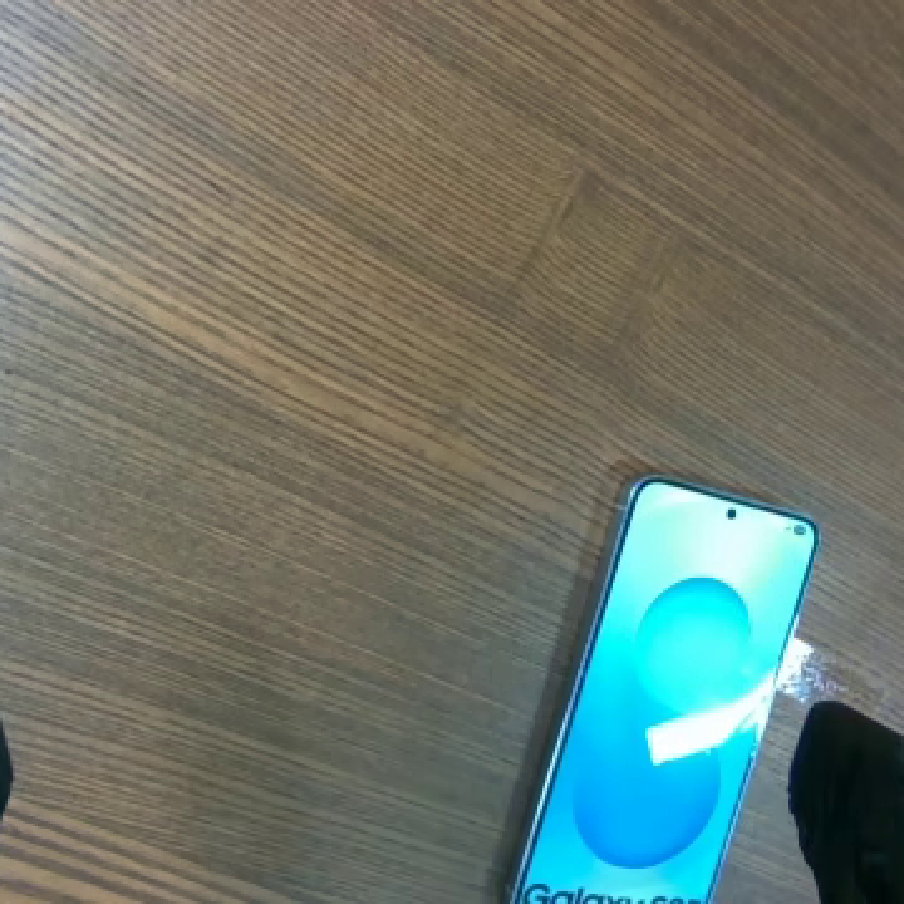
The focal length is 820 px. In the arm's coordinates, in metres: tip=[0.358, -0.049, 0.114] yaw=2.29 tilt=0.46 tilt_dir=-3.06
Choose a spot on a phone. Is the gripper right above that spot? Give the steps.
Phone: at (699, 601)
Where the gripper would land: (274, 535)
Gap right in the image ≈ 0.128 m
Gap up in the image ≈ -0.026 m
Image right, in the arm's axes = (cos(yaw), sin(yaw)) = (cos(2.29), sin(2.29)) = (-0.659, 0.752)
Image up, in the arm's axes = (-sin(yaw), cos(yaw)) = (-0.752, -0.659)
Move = gap right × image right + gap up × image up = 0.128 × (-0.659, 0.752) + (-0.026) × (-0.752, -0.659) = (-0.065, 0.113) m
Goal = tip + move = (0.358, -0.049) + (-0.065, 0.113) = (0.293, 0.064) m
Distance to move = √((-0.065)² + 0.113²) = 0.130 m
Lined up (within 0.02 m)? 0.130 ≥ 0.02, so no
